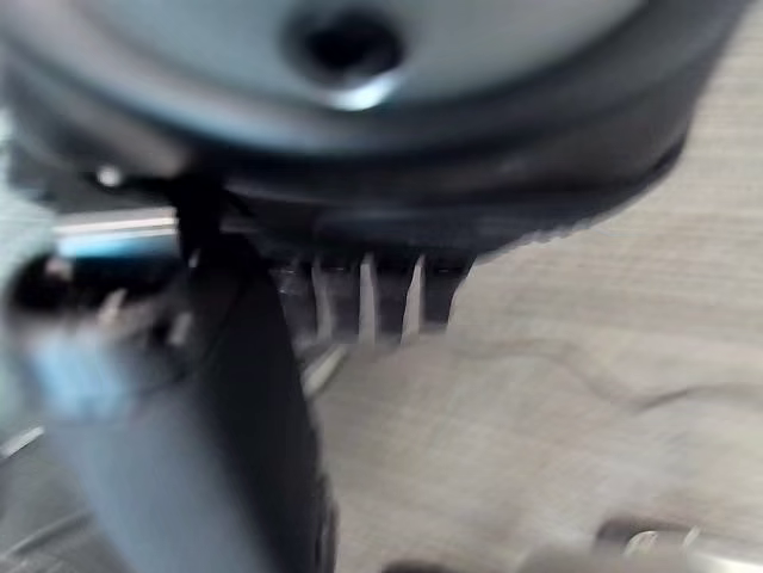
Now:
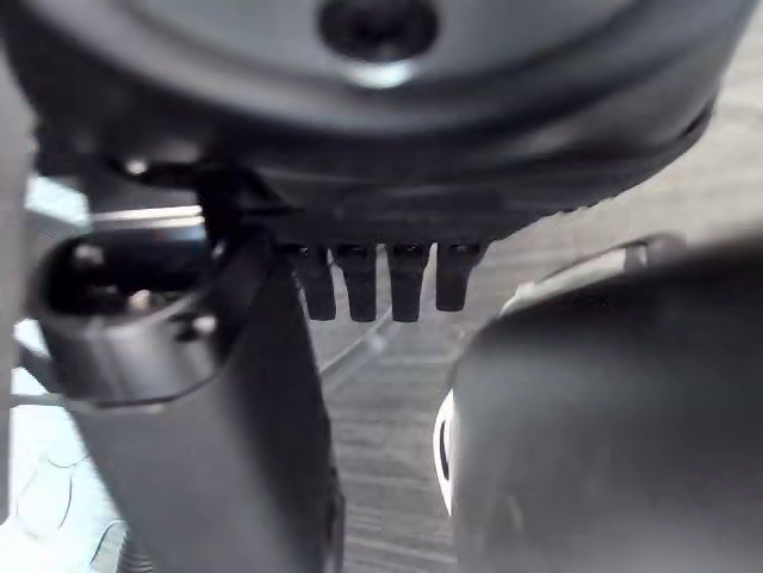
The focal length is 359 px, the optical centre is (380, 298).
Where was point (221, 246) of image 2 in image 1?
on the gripper
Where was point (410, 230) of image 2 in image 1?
on the gripper
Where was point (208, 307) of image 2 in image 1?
on the gripper
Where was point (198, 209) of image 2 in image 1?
moved
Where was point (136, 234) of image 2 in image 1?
moved
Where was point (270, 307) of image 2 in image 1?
on the gripper
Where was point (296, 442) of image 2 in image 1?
on the gripper
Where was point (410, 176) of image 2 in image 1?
on the gripper
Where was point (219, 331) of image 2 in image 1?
on the gripper
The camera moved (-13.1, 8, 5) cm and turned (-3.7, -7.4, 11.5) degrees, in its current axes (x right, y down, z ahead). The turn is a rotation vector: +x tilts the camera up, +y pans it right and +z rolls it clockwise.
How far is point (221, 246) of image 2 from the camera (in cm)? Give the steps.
Same point in image 1: it moves with the camera, so can't triangulate
Estimated depth: about 5.8 cm
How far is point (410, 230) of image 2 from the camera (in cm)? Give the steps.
Same point in image 1: it moves with the camera, so can't triangulate
Estimated depth: about 7.5 cm
